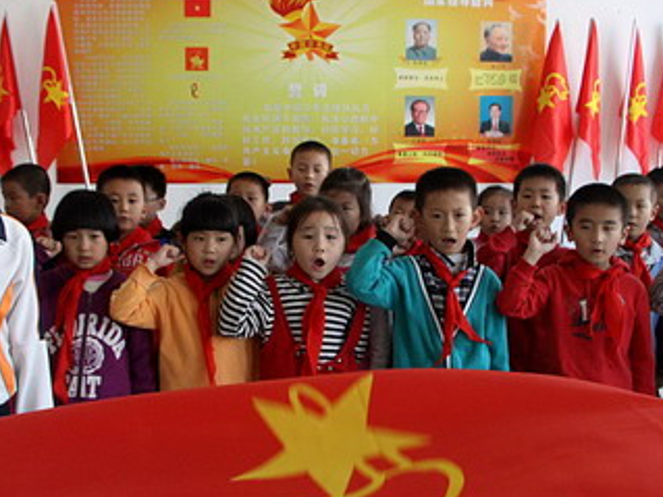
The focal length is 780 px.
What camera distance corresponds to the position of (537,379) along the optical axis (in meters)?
1.36

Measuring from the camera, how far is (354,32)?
15.0ft

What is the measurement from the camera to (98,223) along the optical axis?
7.17 feet

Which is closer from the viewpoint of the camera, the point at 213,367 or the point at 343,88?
the point at 213,367

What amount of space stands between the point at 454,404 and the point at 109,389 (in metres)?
1.13

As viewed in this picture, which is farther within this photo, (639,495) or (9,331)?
(9,331)

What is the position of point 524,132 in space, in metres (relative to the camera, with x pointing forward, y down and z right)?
(4.82, -0.71, 1.17)

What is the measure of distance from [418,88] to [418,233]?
2575 mm

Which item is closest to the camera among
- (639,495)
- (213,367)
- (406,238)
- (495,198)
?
(639,495)

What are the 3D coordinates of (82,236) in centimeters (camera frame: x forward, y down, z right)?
(217, -4, -70)

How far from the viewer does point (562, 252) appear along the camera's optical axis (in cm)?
242

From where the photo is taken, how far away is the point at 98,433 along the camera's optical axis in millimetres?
1243

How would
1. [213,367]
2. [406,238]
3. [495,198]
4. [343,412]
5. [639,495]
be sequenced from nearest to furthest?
1. [639,495]
2. [343,412]
3. [213,367]
4. [406,238]
5. [495,198]

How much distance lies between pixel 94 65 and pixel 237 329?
285 cm

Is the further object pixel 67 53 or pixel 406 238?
pixel 67 53

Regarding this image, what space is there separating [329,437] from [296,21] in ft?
11.9

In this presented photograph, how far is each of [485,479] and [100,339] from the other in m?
1.29

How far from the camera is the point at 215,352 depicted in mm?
2158

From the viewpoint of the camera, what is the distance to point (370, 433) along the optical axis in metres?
1.27

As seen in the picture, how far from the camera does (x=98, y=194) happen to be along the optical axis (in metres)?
2.29

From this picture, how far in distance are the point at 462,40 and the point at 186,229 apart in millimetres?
2956

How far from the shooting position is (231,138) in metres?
4.58

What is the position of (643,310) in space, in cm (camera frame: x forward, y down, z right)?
(236, 18, 90)
